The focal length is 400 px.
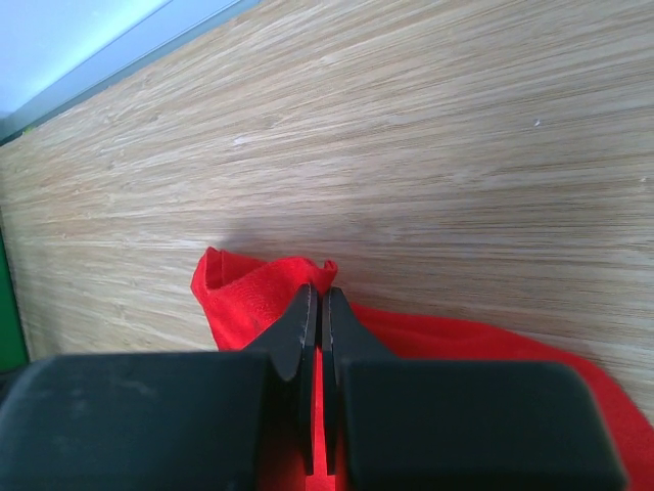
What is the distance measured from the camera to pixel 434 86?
130 mm

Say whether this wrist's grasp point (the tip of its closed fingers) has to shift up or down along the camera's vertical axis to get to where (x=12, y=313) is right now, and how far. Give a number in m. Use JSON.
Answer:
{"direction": "down", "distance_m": 0.067}

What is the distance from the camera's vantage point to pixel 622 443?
0.345ft

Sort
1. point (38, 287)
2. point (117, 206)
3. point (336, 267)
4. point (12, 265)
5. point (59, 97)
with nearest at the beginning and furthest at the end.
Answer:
point (336, 267), point (117, 206), point (59, 97), point (38, 287), point (12, 265)

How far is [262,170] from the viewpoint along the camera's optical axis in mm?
186

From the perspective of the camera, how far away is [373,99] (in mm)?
144

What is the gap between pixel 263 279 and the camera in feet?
0.530

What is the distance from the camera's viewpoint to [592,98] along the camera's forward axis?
0.104 metres

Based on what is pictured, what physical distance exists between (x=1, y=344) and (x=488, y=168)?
0.584m

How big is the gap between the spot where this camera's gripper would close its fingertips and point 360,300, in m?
0.019

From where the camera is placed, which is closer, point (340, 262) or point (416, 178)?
point (416, 178)

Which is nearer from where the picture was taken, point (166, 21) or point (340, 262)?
point (340, 262)

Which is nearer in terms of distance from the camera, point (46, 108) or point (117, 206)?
point (117, 206)

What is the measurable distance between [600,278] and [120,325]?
31.6 centimetres

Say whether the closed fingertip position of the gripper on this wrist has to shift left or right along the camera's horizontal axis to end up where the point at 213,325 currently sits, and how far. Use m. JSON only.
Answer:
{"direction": "left", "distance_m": 0.050}

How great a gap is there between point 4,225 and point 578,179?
593 mm

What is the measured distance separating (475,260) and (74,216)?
33.7 centimetres

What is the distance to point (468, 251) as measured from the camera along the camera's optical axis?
13.0cm

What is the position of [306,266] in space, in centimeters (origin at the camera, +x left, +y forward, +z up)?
(0.9, 15.2, -0.8)

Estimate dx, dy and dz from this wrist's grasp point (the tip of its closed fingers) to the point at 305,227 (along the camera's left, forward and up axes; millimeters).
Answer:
(7, 24, 25)

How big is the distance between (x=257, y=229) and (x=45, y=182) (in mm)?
295

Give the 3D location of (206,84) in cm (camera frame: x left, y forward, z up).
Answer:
(6.2, 20.2, 8.2)

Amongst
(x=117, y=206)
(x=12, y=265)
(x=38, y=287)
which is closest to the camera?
(x=117, y=206)

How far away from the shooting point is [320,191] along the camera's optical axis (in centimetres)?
16.5

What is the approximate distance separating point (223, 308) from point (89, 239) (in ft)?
0.712

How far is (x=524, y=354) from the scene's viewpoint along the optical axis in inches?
4.73

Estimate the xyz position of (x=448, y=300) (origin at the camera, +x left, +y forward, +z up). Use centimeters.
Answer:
(-4.1, 13.7, -1.9)
